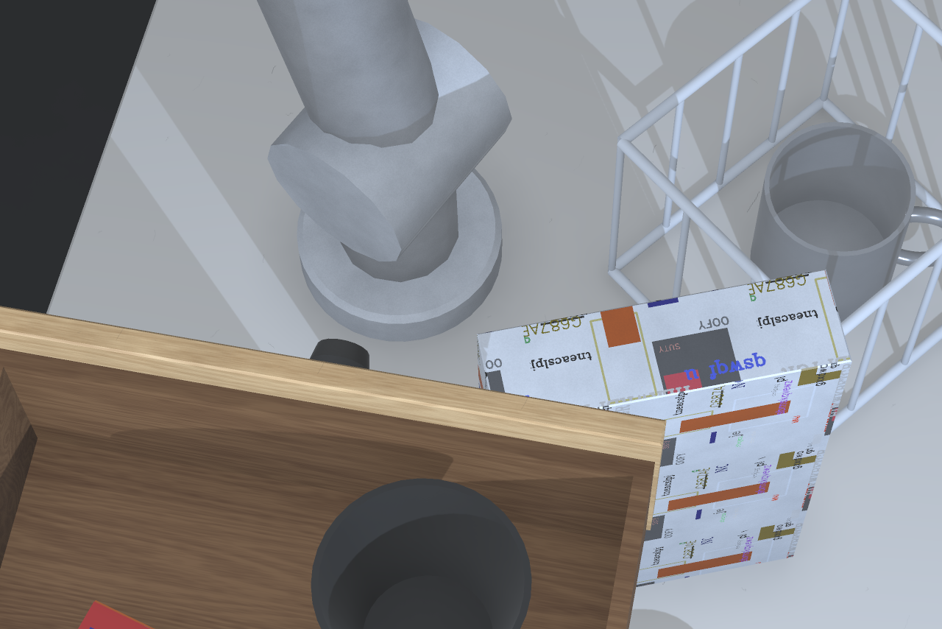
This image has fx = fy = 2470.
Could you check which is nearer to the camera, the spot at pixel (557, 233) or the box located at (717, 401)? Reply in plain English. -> Should be the box located at (717, 401).
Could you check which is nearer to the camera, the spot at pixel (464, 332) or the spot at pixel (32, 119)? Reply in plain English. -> Should be the spot at pixel (464, 332).
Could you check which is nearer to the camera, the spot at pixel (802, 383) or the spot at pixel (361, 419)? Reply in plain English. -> Should be the spot at pixel (361, 419).
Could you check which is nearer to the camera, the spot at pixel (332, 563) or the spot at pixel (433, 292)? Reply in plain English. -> Should be the spot at pixel (332, 563).
